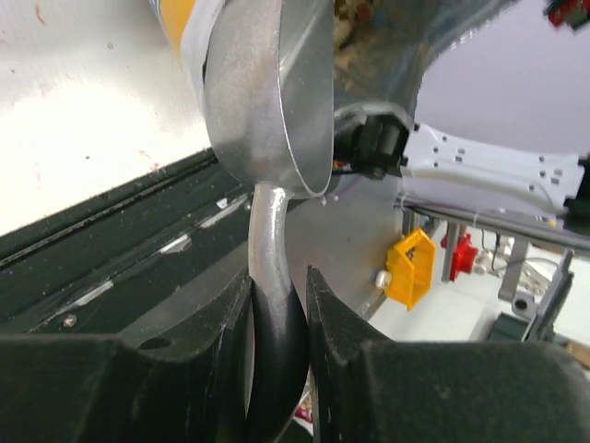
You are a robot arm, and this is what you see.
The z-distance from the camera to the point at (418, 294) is 38.8 inches.
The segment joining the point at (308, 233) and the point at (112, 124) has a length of 14.4 inches.
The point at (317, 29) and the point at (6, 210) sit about 10.8 inches from each other.
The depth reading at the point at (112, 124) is 12.7 inches.
